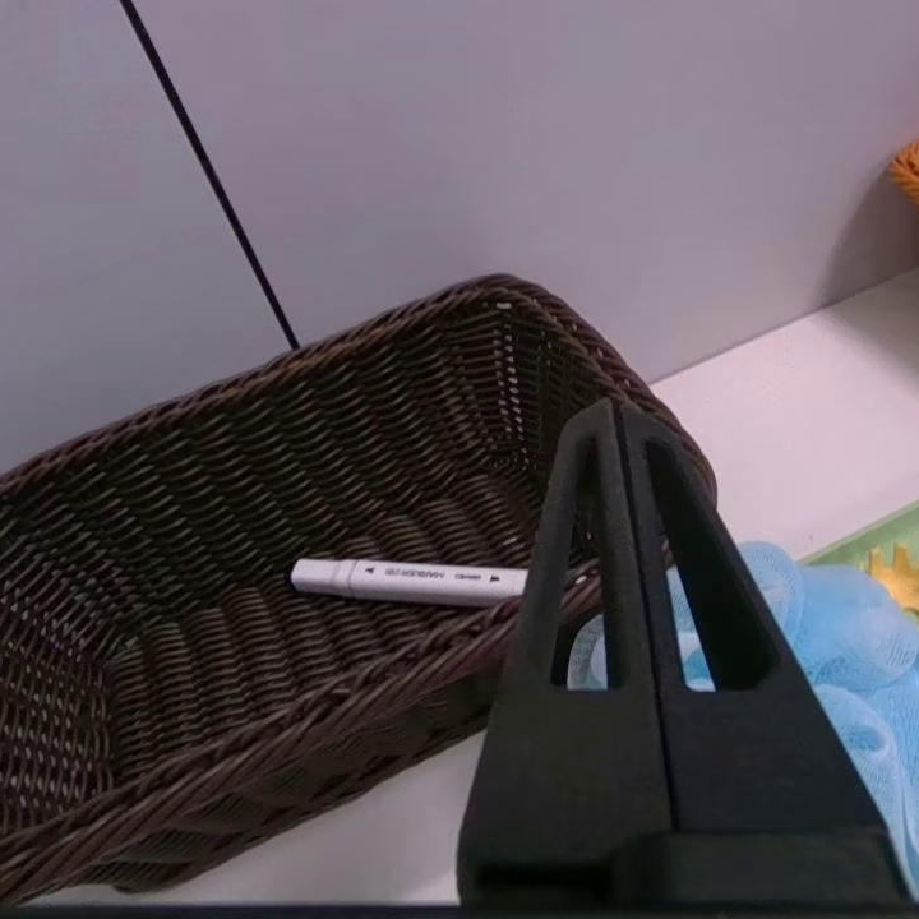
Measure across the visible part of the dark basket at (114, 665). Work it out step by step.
Actual size ≈ 19.1 cm
Edge pixels: (144, 411), (338, 805)
Apparent size = √((338 − 144)² + (805 − 411)²) = 439 px
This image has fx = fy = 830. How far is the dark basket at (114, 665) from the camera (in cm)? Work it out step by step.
Distance from the camera = focal length × actual size / apparent size = 830 × 19.1 / 439 = 36.1 cm
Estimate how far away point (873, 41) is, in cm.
40.6
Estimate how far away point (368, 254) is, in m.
0.374
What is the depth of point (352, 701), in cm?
24.8
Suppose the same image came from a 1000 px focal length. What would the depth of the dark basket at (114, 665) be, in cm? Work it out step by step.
Distance from the camera = focal length × actual size / apparent size = 1000 × 19.1 / 439 = 43.5 cm
